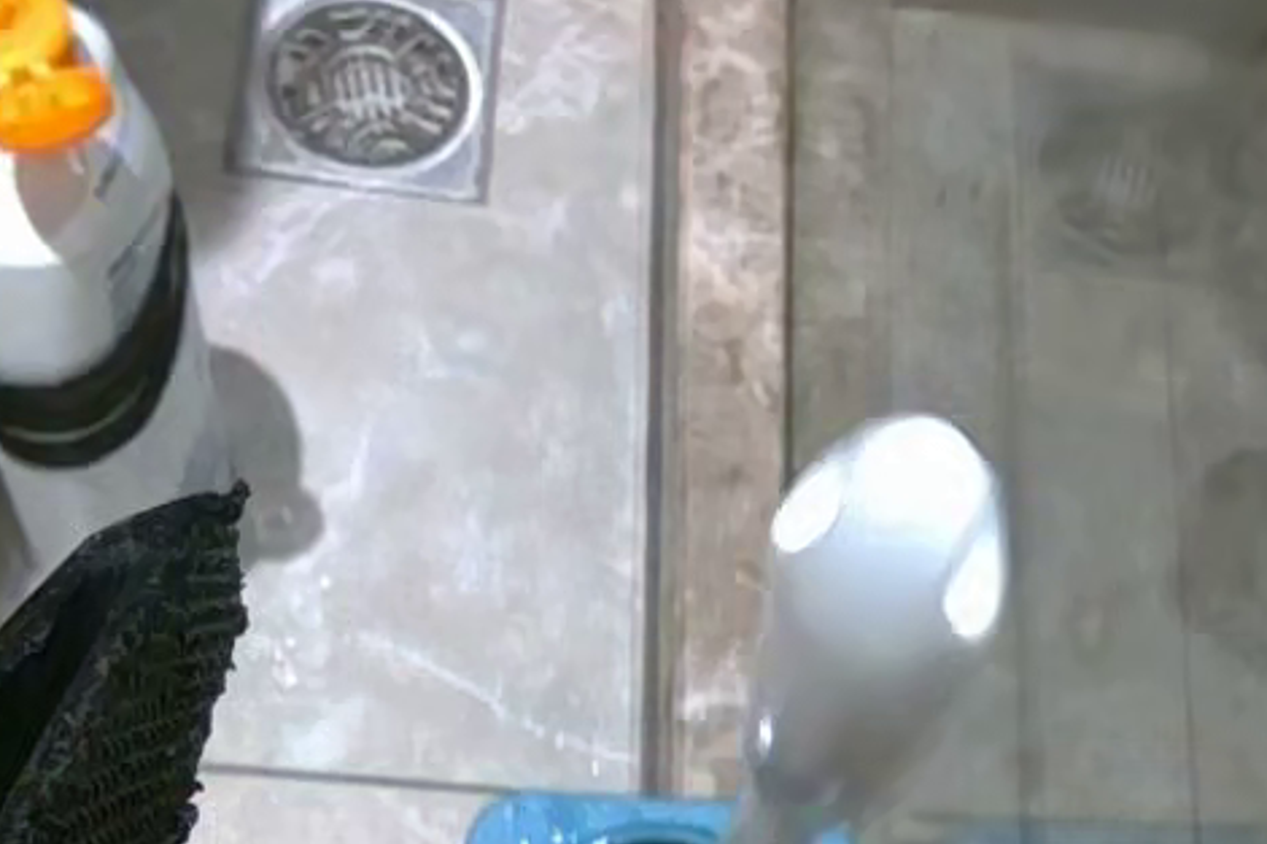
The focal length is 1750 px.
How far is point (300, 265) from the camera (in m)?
0.664
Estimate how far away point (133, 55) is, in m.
0.677
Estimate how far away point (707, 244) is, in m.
0.651
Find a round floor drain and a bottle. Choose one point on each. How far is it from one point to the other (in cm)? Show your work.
Round floor drain: pixel (376, 79), depth ≈ 69.9 cm
Bottle: pixel (39, 192), depth ≈ 39.5 cm
Offset in the image plane ≈ 13.1 cm
Depth offset = 69.9 - 39.5 = 30.4 cm
Distance = sqrt(offset in the image plane^2 + depth offset^2) = sqrt(13.1^2 + 30.4^2) = 33.1 cm
